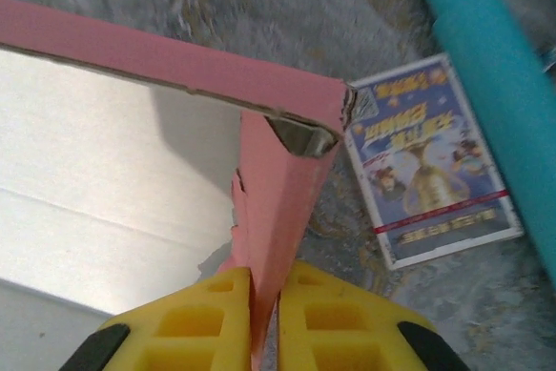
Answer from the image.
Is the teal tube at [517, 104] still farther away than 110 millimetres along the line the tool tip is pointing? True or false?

False

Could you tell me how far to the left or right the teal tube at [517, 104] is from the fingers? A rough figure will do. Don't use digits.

Right by one hundred ten millimetres

